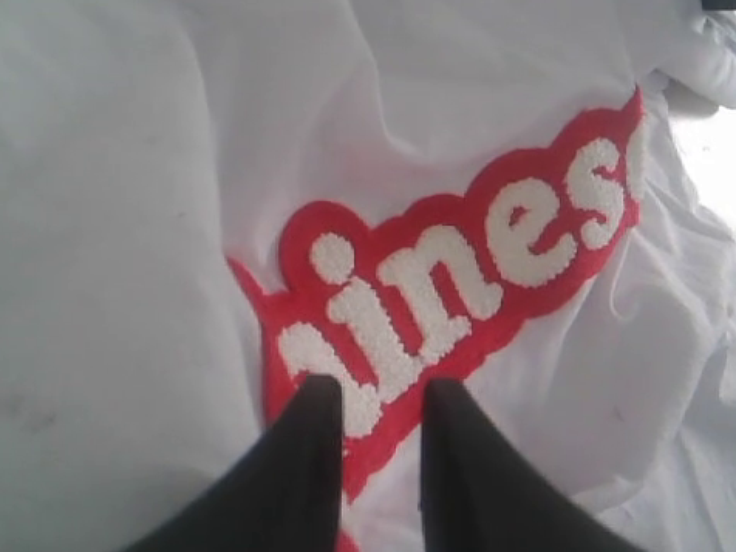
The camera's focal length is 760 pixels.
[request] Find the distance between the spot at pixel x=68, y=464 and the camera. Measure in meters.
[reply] 0.187 meters
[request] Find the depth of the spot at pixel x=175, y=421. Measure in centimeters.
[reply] 20.3 centimeters
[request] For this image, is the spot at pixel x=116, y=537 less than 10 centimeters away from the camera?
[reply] no
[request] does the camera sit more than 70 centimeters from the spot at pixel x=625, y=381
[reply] no
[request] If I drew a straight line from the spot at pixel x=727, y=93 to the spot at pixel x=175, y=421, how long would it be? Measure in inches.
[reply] 14.9 inches
